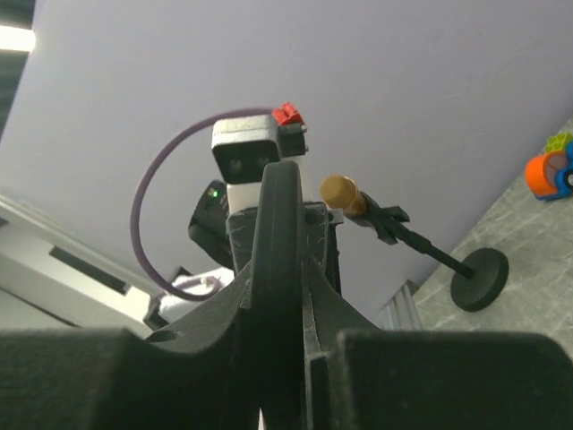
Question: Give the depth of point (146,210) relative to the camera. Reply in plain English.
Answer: Somewhere near 815 millimeters.

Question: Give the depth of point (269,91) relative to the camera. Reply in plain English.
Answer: Somewhere near 699 millimeters.

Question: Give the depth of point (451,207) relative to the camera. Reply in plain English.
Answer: Somewhere near 740 millimeters.

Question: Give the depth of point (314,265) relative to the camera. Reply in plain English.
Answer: Somewhere near 128 millimeters.

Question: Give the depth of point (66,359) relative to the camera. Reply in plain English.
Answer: Somewhere near 34 millimeters.

